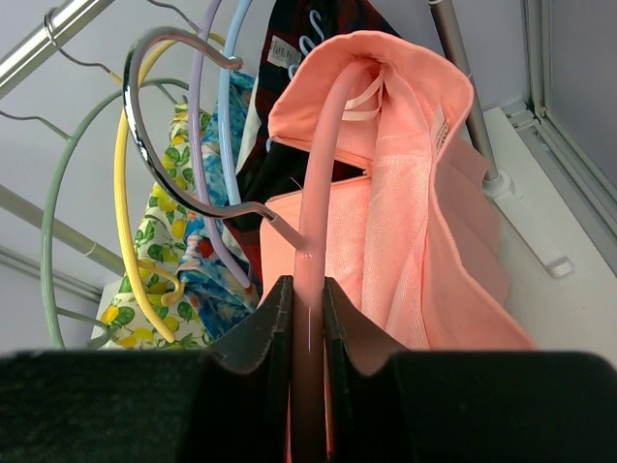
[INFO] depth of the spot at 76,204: 81.8cm
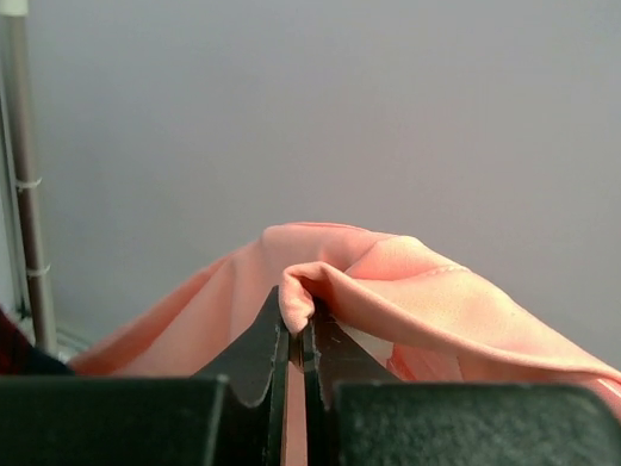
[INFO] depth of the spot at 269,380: 7.7cm
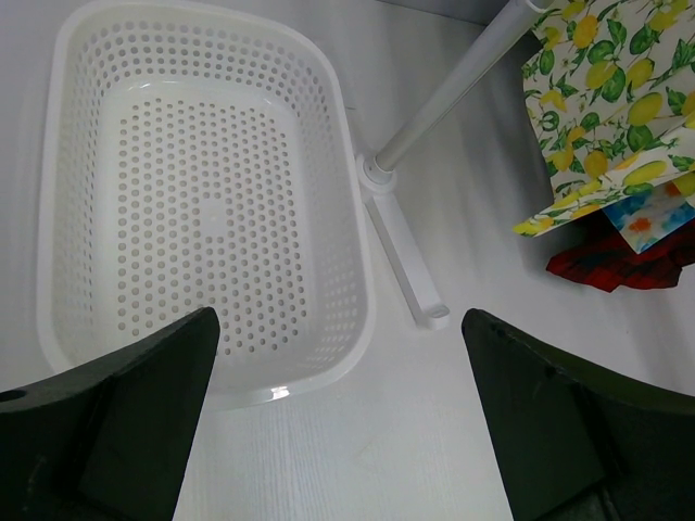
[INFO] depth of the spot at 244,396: 29.0cm
